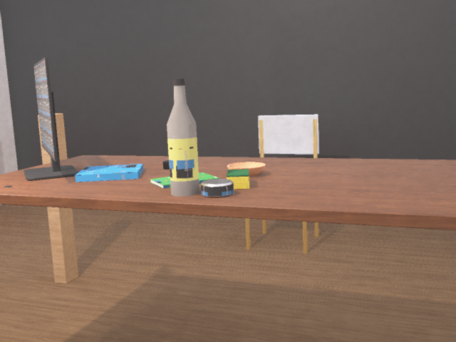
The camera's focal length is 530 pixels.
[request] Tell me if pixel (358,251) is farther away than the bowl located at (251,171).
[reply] yes
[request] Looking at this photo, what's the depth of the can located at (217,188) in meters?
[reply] 1.33 meters
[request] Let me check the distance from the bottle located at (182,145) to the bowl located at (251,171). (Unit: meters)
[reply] 0.31 meters
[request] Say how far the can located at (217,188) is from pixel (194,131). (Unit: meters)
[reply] 0.16 meters
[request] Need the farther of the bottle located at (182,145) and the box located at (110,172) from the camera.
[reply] the box
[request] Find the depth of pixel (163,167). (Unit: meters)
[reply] 1.82 meters
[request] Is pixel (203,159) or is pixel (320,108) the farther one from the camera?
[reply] pixel (320,108)
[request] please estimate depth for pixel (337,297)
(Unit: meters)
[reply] 2.66 meters
